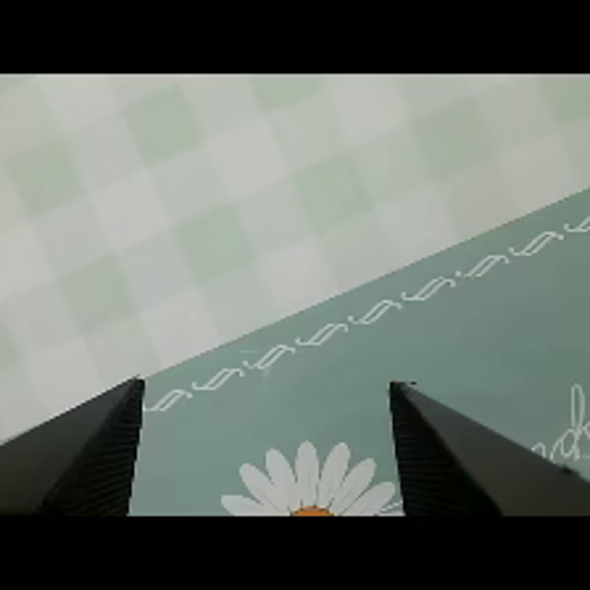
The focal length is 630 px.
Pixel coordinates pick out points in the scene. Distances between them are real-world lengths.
Operator: I want to know how far the spot at pixel (x=496, y=296) is from the spot at pixel (x=559, y=330).
Robot: 43mm
Operator: If I'm looking through this camera, how far away is the spot at pixel (x=396, y=167)?
Robot: 376mm
Operator: What's the distance to the spot at pixel (x=372, y=409) from the camera position?
Robot: 385mm
Operator: I'd like the distance from the camera to the spot at pixel (x=196, y=201).
Robot: 379mm
Operator: Let me know the depth of the spot at pixel (x=485, y=143).
Robot: 374mm
Operator: What's the camera's distance to the spot at pixel (x=496, y=296)?
Robot: 379mm
